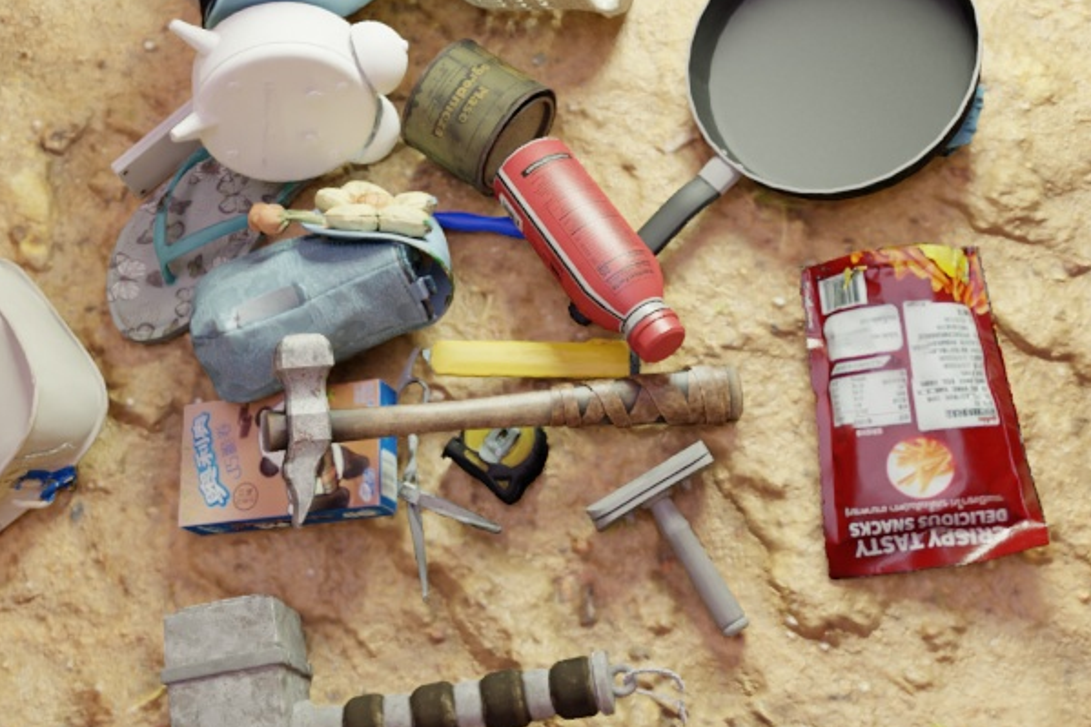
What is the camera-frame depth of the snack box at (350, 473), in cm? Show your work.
Edges: (180, 468), (397, 446)
Actual size across the line of sight ≈ 14.8 cm
Size in pixels = sqrt((397 - 180)^2 + (468 - 446)^2) = 218 px
Focal length ≈ 1670 px
Depth = focal length * actual size / size in pixels = 1670 * 14.8 / 218 = 113.4 cm
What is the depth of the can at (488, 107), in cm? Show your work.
Edges: (429, 64), (546, 135)
Actual size across the line of sight ≈ 9.8 cm
Size in pixels = sqrt((546 - 429)^2 + (135 - 64)^2) = 137 px
Depth = focal length * actual size / size in pixels = 1670 * 9.8 / 137 = 119.5 cm
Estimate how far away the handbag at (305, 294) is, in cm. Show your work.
Edges: (189, 334), (439, 225)
Actual size across the line of sight ≈ 18.7 cm
Size in pixels = sqrt((439 - 189)^2 + (334 - 225)^2) = 273 px
Depth = focal length * actual size / size in pixels = 1670 * 18.7 / 273 = 114.4 cm
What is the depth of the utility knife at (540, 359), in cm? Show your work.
Edges: (424, 359), (630, 359)
Actual size across the line of sight ≈ 14.1 cm
Size in pixels = 630 - 424 = 206 px
Depth = focal length * actual size / size in pixels = 1670 * 14.1 / 206 = 114.3 cm
